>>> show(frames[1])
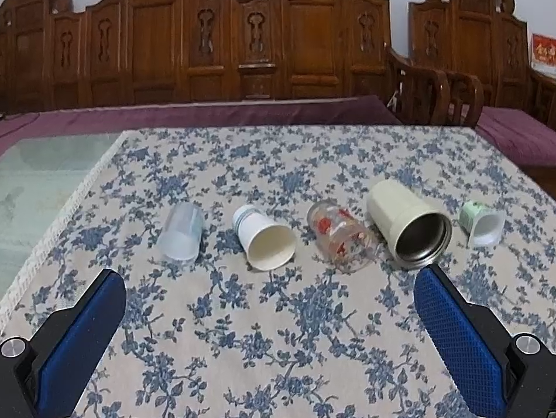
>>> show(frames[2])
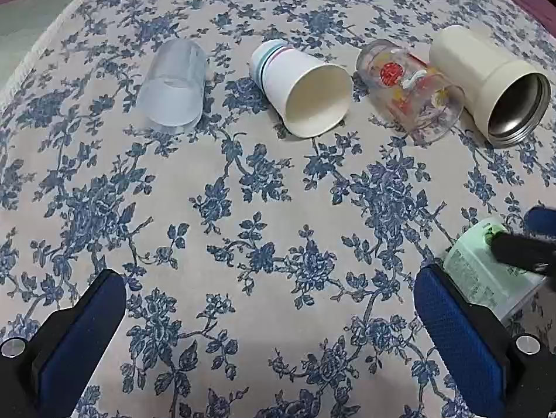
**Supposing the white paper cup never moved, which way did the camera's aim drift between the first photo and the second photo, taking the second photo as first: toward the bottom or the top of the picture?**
the top

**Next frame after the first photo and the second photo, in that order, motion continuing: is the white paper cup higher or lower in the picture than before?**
higher

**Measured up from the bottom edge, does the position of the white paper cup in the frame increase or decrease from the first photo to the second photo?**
increase

